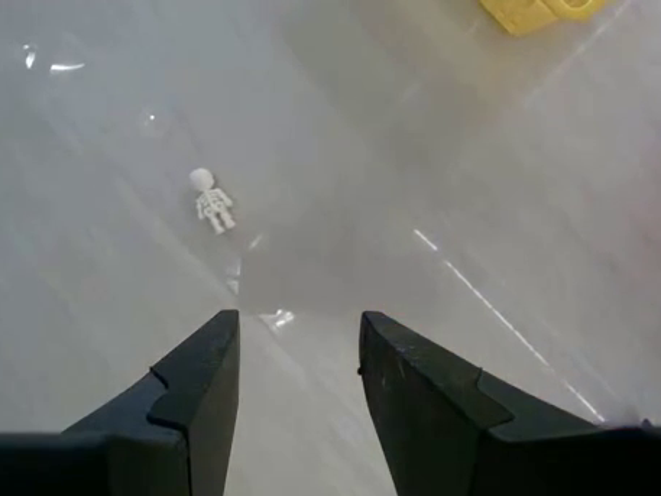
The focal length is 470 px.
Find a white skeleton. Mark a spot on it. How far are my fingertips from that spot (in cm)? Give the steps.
Where the fingertips would meet: pixel (312, 337), depth ≈ 10.9 cm
White skeleton: pixel (213, 204), depth ≈ 23.9 cm
Ahead = object depth − fingertip depth = 23.9 − 10.9 = 13.0 cm
Right of the fingertips ≈ -3.8 cm
Down from the fingertips ≈ -4.5 cm
Distance = √(ahead² + right² + down²) = √(13.0² + (-3.8)² + (-4.5)²) = 14.3 cm
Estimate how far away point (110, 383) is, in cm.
25.9
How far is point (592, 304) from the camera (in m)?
0.226
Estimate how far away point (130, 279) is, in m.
0.255
